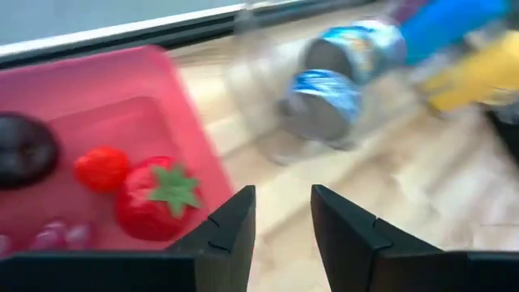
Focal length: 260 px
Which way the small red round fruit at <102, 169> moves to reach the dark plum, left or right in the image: left.
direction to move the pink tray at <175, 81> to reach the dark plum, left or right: left
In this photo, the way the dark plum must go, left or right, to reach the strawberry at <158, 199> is right.
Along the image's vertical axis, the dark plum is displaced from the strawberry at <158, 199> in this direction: up.
